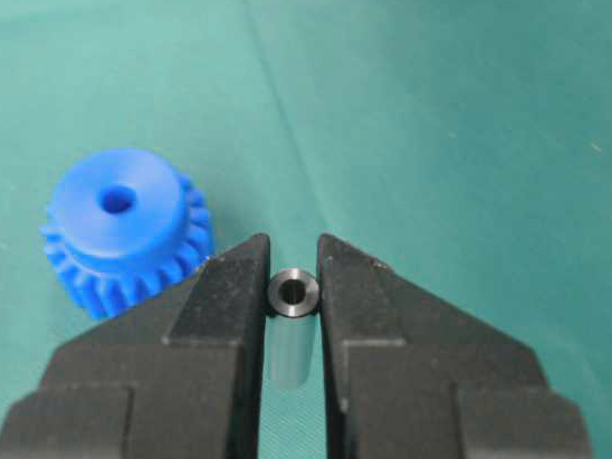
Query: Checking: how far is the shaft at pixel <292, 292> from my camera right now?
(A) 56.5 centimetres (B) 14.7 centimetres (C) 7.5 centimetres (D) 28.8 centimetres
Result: B
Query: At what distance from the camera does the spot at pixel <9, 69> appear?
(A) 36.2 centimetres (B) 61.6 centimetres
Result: A
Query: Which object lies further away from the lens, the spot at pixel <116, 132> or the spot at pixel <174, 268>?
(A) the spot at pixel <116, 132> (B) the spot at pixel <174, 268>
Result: A
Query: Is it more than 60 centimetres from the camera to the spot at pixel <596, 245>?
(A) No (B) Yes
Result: A
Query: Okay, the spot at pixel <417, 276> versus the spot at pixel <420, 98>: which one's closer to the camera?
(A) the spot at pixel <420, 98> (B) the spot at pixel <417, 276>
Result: B
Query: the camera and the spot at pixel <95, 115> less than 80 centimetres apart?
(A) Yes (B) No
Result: A
